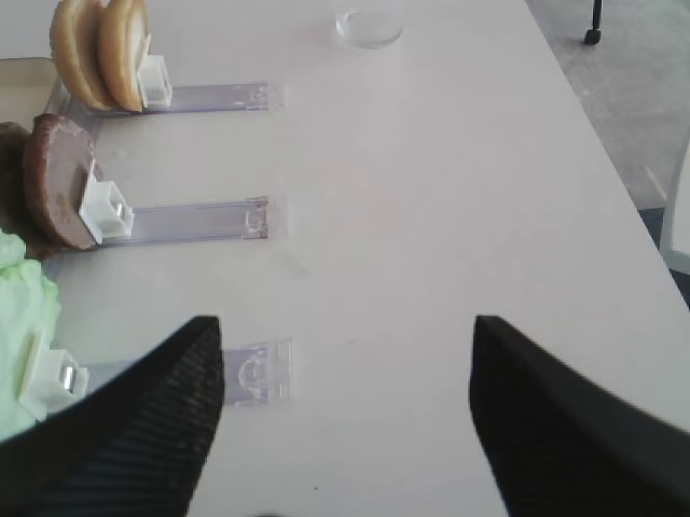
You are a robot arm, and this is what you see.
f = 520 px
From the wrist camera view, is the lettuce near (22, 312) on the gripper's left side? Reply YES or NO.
YES.
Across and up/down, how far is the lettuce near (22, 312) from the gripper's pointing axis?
Left: 15.5 centimetres and down: 5.7 centimetres.
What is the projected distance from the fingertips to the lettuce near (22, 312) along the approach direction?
~12.1 centimetres.
